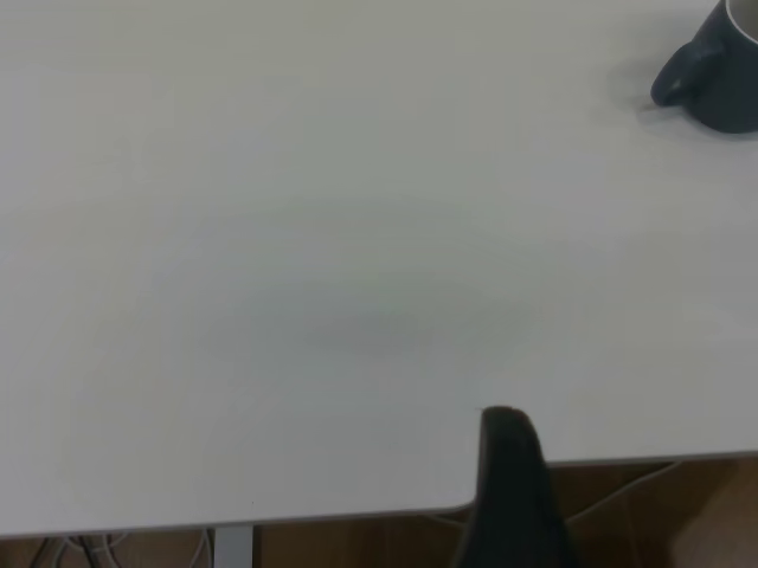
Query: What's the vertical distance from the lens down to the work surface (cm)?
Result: 46.3cm
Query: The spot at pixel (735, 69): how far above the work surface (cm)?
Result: 6.5cm
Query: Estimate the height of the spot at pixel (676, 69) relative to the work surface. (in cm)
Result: 5.5cm
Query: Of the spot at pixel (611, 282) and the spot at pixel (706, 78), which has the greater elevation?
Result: The spot at pixel (706, 78)
